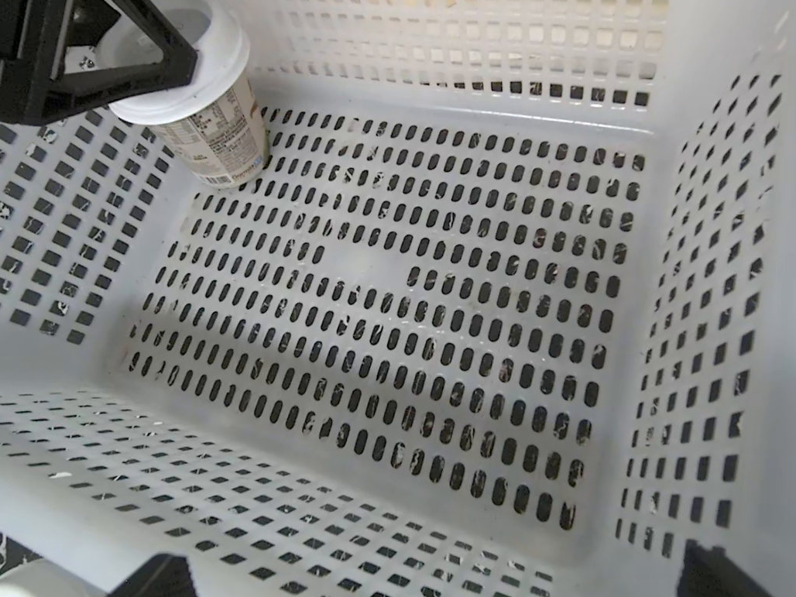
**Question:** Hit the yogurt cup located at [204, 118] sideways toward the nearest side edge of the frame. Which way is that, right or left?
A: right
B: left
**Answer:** B: left

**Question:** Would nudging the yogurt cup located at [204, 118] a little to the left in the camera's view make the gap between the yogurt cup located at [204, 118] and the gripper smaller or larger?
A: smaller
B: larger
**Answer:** B: larger

